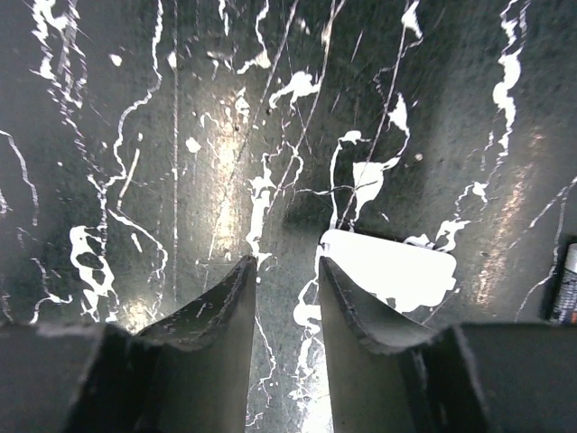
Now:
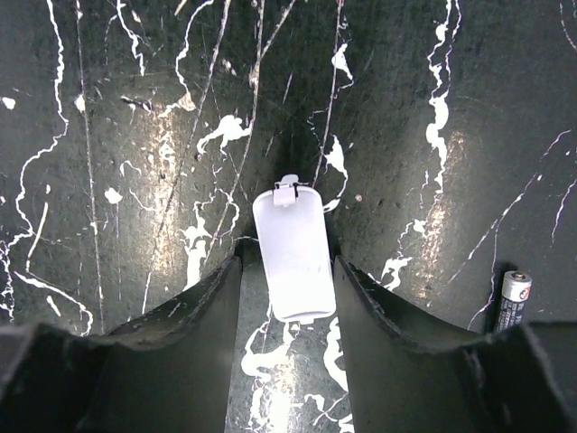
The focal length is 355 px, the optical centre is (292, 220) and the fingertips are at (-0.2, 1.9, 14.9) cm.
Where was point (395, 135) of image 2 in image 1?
[460, 94]
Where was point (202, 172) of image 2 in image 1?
[272, 125]
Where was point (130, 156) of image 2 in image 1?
[210, 109]
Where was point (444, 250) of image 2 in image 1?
[504, 216]
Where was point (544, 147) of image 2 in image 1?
out of view
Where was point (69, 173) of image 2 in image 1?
[158, 123]
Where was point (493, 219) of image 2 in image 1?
[561, 186]
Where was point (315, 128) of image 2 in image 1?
[381, 86]
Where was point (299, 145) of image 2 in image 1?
[364, 102]
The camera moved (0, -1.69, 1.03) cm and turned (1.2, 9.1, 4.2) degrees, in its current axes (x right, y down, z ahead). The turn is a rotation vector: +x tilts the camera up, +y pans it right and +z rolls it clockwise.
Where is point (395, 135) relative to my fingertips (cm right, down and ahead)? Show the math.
Match in image 1: (460, 94)
Lens distortion: small
Without the rotation = (460, 94) rotated by (-1.2, -9.1, -4.2) degrees = (386, 100)
Parallax in y = 100 − 135 = -35 px
Pixels from centre = 100 − 220 = -120 px
Depth = (focal length × move down − pixels from centre × move ahead) / parallax = (355 × (-1.69) − (-120) × 1.03) / (-35) = (-599.95 − (-123.6)) / (-35) = -476.35 / (-35) = 13.6 cm
Right of the camera = (x − centre x) × depth / focal length = (395 − 292) × 13.6 / 355 = 3.9 cm
Down from the camera = (y − centre y) × depth / focal length = (135 − 220) × 13.6 / 355 = -3.3 cm
From the fingertips = (right, down, depth) − fingertips = (3.9, -3.3, 13.6) − (-0.2, 1.9, 14.9) = (4.1, -5.2, -1.3) cm
Between the fingers? no
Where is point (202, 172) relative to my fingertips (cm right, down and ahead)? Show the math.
Match in image 1: (272, 125)
Lens distortion: small
Without the rotation = (272, 125) rotated by (-1.2, -9.1, -4.2) degrees = (208, 135)
Parallax in y = 135 − 172 = -37 px
Pixels from centre = 135 − 220 = -85 px
Depth = (focal length × move down − pixels from centre × move ahead) / parallax = (355 × (-1.69) − (-85) × 1.03) / (-37) = (-599.95 − (-87.55)) / (-37) = -512.4 / (-37) = 13.8 cm
Right of the camera = (x − centre x) × depth / focal length = (202 − 292) × 13.8 / 355 = -3.5 cm
Down from the camera = (y − centre y) × depth / focal length = (172 − 220) × 13.8 / 355 = -1.9 cm
From the fingertips = (right, down, depth) − fingertips = (-3.5, -1.9, 13.8) − (-0.2, 1.9, 14.9) = (-3.3, -3.8, -1.1) cm
Between the fingers? no
